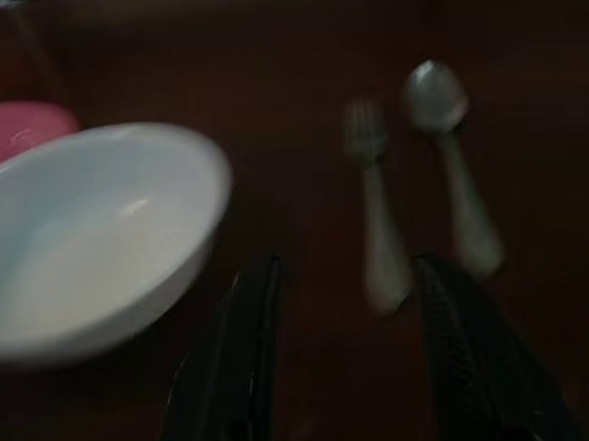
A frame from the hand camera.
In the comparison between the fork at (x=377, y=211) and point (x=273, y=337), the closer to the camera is point (x=273, y=337).
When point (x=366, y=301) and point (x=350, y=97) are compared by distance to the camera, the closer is point (x=366, y=301).
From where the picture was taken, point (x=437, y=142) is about thirty-two centimetres away.
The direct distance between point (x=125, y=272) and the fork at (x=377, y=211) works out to fourteen centimetres.
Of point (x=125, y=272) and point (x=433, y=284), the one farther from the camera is point (x=125, y=272).
